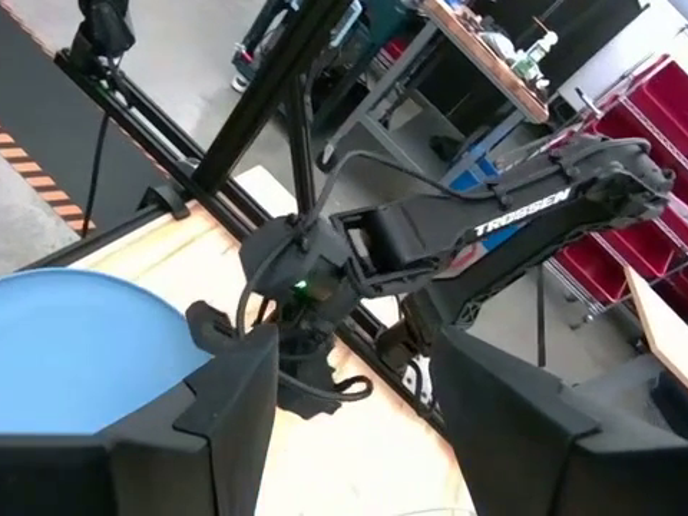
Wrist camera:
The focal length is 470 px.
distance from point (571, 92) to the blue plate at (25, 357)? ~157.4 in
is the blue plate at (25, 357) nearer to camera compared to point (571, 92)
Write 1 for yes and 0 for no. 1
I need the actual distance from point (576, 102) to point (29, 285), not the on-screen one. ~151.1 in
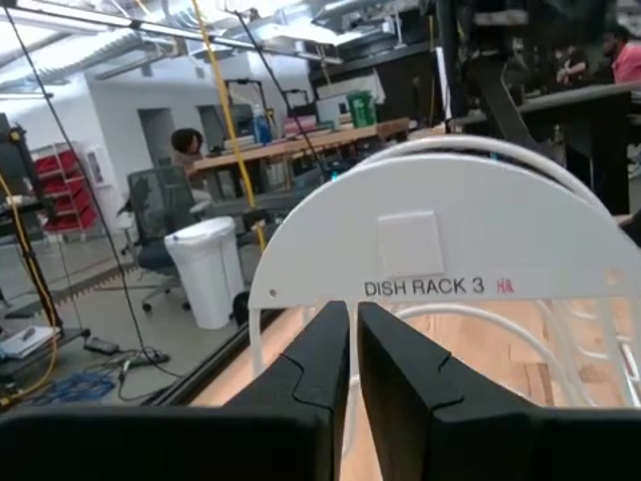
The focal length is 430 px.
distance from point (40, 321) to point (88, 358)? ~22.5 in
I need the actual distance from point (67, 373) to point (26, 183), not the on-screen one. ~46.0 in
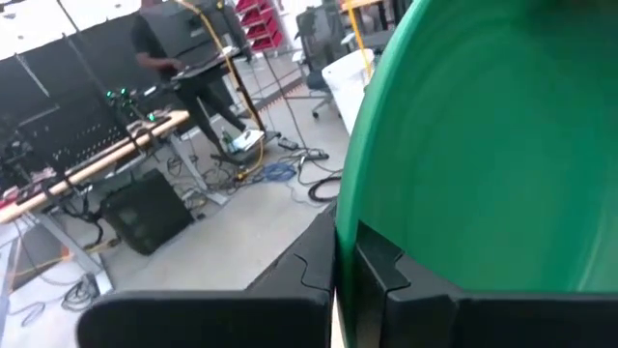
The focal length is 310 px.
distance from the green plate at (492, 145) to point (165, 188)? ~103.6 in
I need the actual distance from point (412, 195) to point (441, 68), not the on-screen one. ~2.1 in
